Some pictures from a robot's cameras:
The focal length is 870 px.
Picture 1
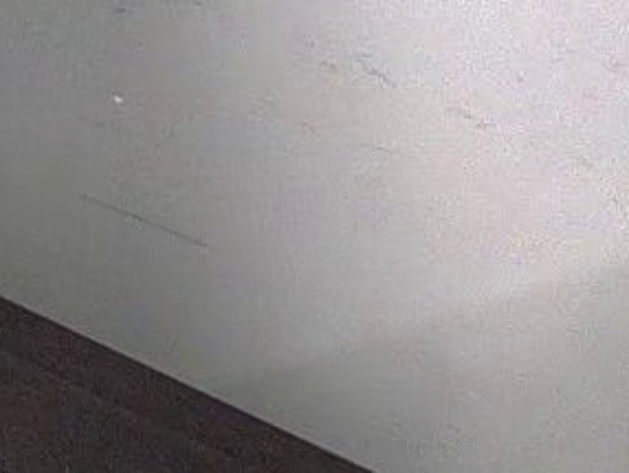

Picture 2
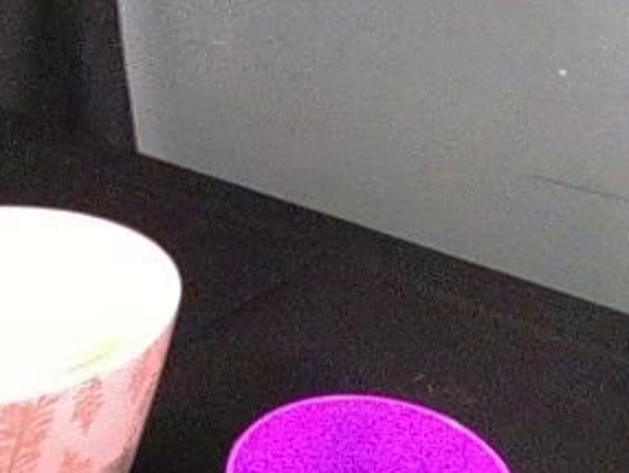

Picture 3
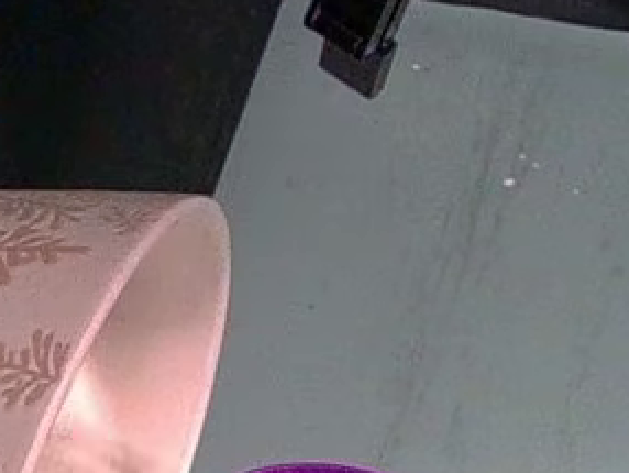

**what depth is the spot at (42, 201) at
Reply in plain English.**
The spot at (42, 201) sits about 16.6 cm away.

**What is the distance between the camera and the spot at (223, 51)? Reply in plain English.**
Roughly 44.5 cm.

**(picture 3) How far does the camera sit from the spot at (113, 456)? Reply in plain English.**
The spot at (113, 456) sits about 24.0 cm away.

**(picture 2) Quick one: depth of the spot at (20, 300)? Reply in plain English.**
33.1 cm from the camera.

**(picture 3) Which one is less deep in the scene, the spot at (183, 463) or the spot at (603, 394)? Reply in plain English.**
The spot at (183, 463) sits closer.

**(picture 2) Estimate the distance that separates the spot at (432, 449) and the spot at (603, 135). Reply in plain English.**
Best guess: 58.4 cm.

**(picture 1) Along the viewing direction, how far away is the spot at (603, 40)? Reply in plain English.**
63.0 cm.

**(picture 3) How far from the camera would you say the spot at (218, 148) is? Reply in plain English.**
That's 49.0 cm.

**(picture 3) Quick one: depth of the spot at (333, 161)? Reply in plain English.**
Somewhere near 83.0 cm.

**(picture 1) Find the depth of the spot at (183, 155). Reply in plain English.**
It's about 72.8 cm away.

